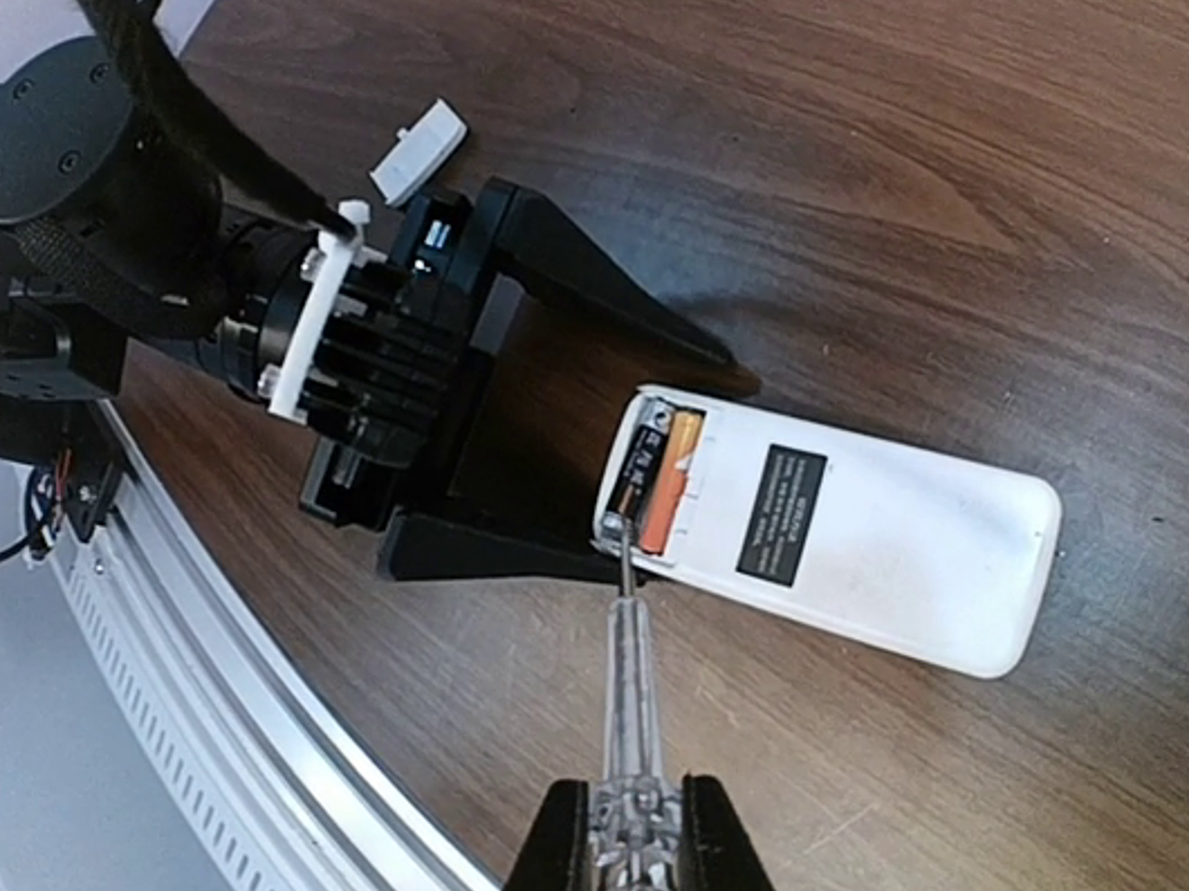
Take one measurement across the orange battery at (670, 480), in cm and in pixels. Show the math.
Actual size ≈ 4.4 cm
Edges: (648, 553), (692, 412)
Size in pixels = √((692 − 648)² + (553 − 412)²) = 148 px
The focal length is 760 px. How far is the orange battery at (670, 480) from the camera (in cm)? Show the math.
Distance = focal length × actual size / size in pixels = 760 × 4.4 / 148 = 22.6 cm
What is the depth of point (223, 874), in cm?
28.9
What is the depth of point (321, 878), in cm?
26.3
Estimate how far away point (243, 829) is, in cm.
28.8
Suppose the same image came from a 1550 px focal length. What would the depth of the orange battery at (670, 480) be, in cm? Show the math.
Distance = focal length × actual size / size in pixels = 1550 × 4.4 / 148 = 46.1 cm
